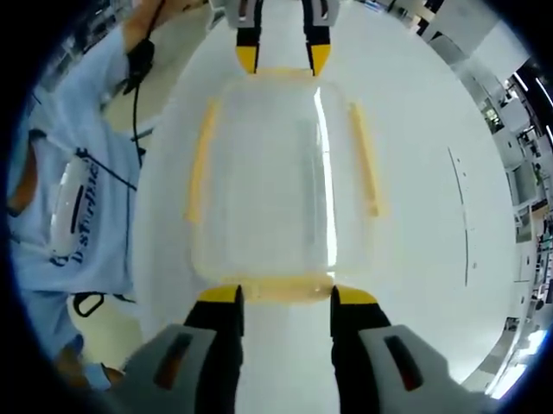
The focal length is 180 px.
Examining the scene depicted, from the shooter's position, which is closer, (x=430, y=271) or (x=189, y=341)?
(x=189, y=341)

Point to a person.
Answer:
[69,198]

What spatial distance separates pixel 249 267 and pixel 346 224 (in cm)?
12.2

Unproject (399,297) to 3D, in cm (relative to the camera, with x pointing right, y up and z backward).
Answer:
(15.5, -12.3, -19.4)

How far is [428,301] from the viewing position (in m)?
0.194

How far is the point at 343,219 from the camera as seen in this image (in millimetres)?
207

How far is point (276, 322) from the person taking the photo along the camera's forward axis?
17.7 cm

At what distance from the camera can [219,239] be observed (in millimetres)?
189

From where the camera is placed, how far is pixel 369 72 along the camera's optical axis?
0.290 meters

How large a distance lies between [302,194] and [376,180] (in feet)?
0.354

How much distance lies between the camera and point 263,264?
188mm

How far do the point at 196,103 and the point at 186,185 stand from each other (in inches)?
5.63

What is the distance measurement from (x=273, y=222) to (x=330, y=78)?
284mm

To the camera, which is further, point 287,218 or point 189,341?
point 287,218

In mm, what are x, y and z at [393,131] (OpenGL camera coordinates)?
(181, 132, -252)

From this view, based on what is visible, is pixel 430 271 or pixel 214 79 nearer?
pixel 430 271

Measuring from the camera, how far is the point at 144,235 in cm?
18.0

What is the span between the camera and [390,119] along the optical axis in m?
0.258
